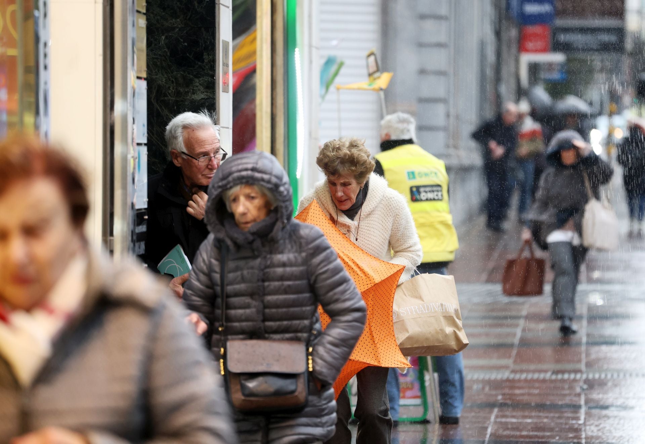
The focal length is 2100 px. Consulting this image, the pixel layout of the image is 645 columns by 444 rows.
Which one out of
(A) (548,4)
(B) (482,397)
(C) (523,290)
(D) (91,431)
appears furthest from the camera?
(A) (548,4)

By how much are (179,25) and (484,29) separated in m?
37.0

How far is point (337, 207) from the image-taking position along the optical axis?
10547 mm

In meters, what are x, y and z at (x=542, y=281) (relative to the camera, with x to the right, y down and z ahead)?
(2.13, 0.58, 20.33)

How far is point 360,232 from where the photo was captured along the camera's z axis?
34.4ft

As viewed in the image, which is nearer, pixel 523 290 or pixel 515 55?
pixel 523 290

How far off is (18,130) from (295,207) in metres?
14.9

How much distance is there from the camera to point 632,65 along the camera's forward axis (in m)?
76.6

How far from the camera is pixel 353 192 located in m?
10.4

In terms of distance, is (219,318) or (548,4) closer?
(219,318)

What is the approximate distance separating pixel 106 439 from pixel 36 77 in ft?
16.0

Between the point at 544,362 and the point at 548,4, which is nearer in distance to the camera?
the point at 544,362

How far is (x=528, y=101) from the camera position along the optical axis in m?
58.1

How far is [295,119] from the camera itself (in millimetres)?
18031

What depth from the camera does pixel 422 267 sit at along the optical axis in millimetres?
14523

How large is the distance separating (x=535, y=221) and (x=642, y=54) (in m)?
51.7

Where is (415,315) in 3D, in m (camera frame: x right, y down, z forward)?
(0.46, 0.46, 10.37)

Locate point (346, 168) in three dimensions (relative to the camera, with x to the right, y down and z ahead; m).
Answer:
(0.12, -0.26, 10.22)

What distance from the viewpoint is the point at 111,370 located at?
360 cm

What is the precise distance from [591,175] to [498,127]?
1937 centimetres

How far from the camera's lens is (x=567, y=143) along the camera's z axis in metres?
20.0

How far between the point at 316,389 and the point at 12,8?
70.8 inches

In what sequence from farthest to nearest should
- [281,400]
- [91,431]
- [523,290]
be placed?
[523,290]
[281,400]
[91,431]
